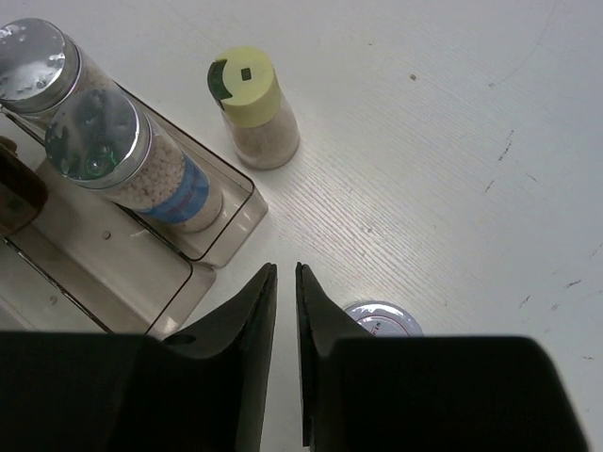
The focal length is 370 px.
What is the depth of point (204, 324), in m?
0.086
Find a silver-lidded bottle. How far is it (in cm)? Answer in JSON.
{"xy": [105, 145], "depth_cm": 20.2}
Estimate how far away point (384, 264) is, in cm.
32.8
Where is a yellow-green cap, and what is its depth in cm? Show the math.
Pixel: (241, 77)
Opposite edges: (231, 49), (257, 125)
Size in pixels = sqrt((257 - 231)^2 + (125 - 49)^2) = 80 px
True size ≈ 5.4 cm
Depth = focal length * true size / size in pixels = 370 * 5.4 / 80 = 25.0 cm
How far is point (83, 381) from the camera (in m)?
0.031
